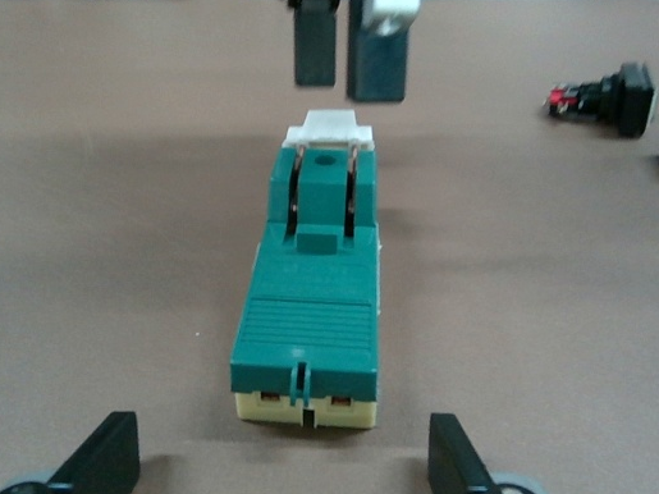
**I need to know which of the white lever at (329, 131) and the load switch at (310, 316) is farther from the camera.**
white lever

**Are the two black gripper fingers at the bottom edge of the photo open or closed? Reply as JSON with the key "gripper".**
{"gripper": "open"}

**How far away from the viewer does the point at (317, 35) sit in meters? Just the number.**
0.236

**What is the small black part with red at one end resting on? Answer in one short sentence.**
It is resting on the plain brownish surface.

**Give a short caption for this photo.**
Teal switch on a brown surface

